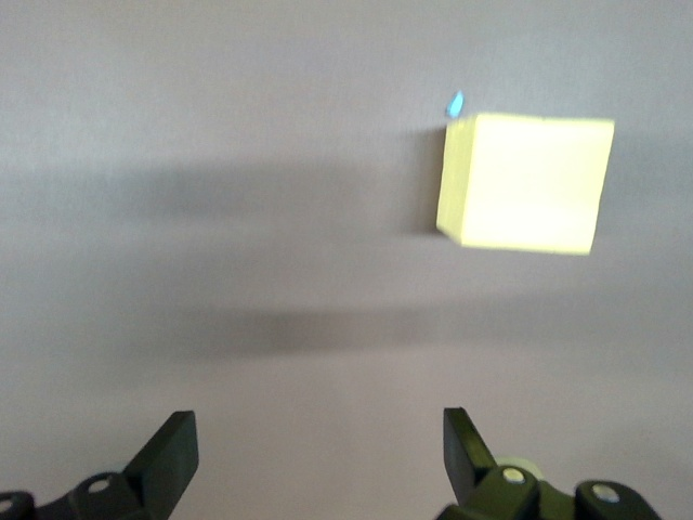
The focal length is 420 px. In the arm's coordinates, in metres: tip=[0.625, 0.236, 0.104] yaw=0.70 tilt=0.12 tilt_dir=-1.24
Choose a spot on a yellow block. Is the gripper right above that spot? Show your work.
Yellow block: at (525, 182)
Spot straight below the gripper: (337, 317)
Error right in the picture ~ 0.092 m
Error up in the picture ~ 0.086 m
Picture right, in the arm's axes = (cos(yaw), sin(yaw)) = (cos(0.70), sin(0.70)) = (0.765, 0.644)
Picture up, in the arm's axes = (-sin(yaw), cos(yaw)) = (-0.644, 0.765)
Move = error right * picture right + error up * picture up = 0.092 * (0.765, 0.644) + 0.086 * (-0.644, 0.765) = (0.015, 0.125) m
Target = tip + move = (0.625, 0.236) + (0.015, 0.125) = (0.640, 0.361) m
Distance to move = sqrt(0.015**2 + 0.125**2) = 0.126 m
Lined up (within 0.02 m)? 0.126 >= 0.02, so no
